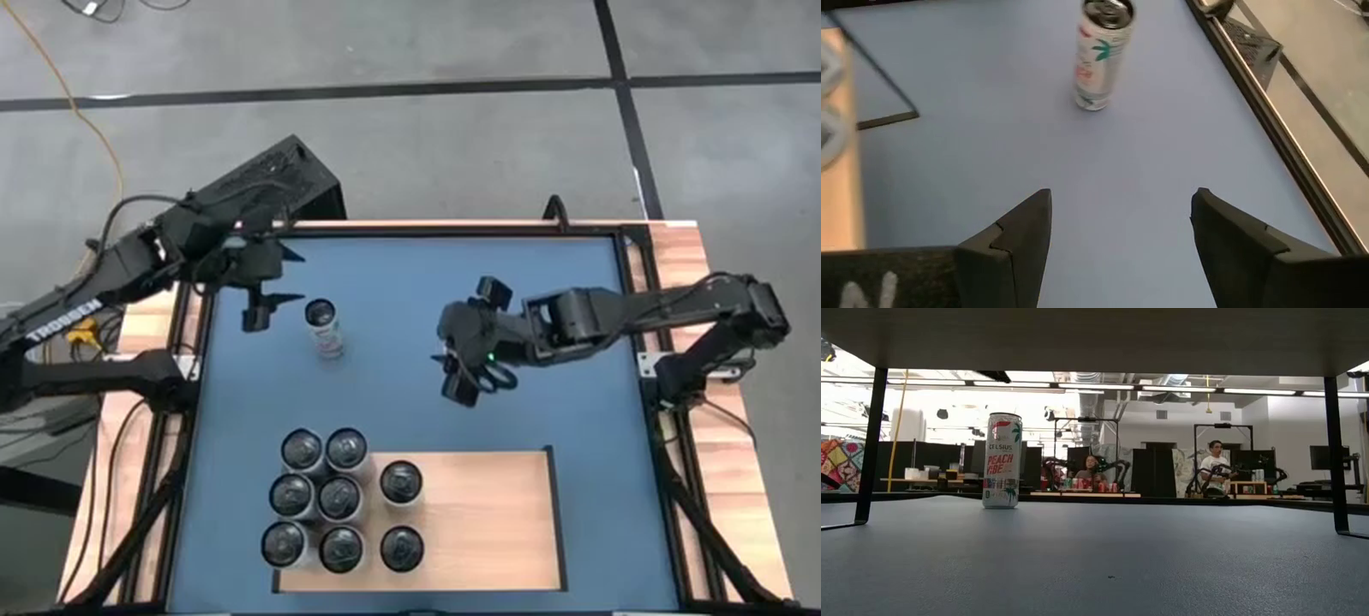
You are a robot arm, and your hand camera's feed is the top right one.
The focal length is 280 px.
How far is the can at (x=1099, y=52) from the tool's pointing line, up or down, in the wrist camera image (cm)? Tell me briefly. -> I'd say 5.5 cm up.
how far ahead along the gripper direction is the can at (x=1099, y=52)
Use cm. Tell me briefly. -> About 22.9 cm along the axis.
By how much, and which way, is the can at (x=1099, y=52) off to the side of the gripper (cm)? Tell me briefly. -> That's 0.9 cm to the left.
